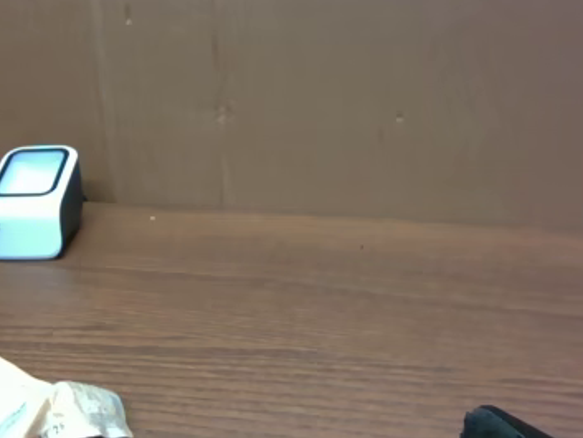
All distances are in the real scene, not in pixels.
From the spot at (32, 200) to the spot at (142, 176) it is 16.7 cm.
The spot at (142, 176) has a depth from the camera of 65.9 cm.
Of the spot at (35, 303) and the spot at (303, 233), the camera is farther from the spot at (303, 233).
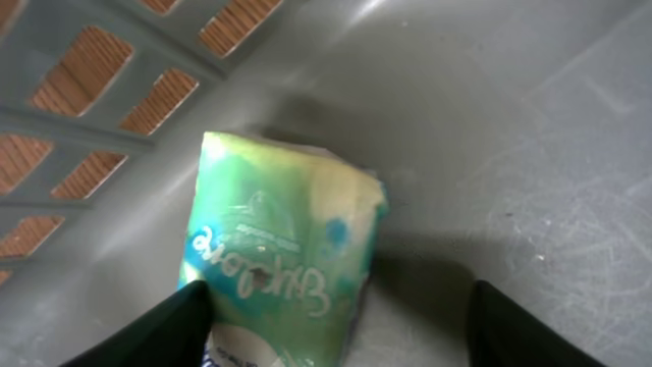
From the spot at (275, 178) to the spot at (205, 330) it is 4.4 cm.
The spot at (205, 330) has a depth from the camera of 8.7 cm.
Of the spot at (348, 31) and the spot at (275, 178), the camera is farther from the spot at (348, 31).
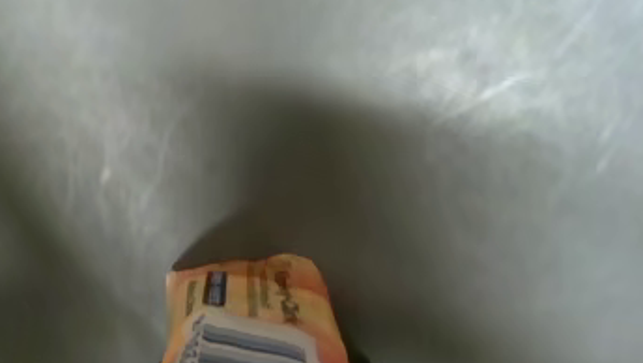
From the spot at (6, 25) to the spot at (264, 143) it is 3.9 cm.
The spot at (264, 143) has a depth from the camera of 8.5 cm.
